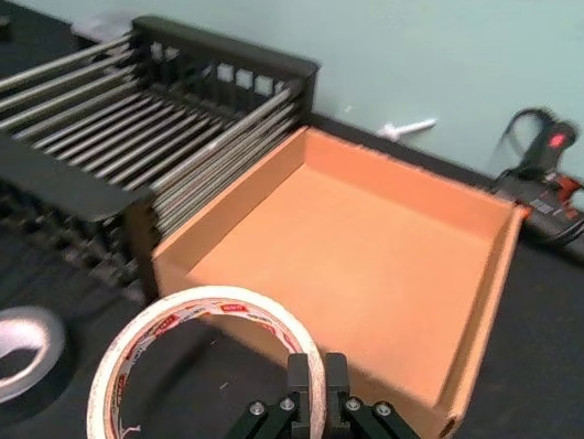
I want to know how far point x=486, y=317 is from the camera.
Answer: It's about 25.2 cm away.
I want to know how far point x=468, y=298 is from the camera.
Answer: It's about 31.4 cm away.
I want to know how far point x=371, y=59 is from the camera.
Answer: It's about 45.8 cm away.
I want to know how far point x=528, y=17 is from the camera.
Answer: It's about 36.1 cm away.
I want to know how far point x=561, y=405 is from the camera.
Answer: It's about 25.4 cm away.
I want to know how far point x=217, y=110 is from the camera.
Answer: It's about 46.5 cm away.
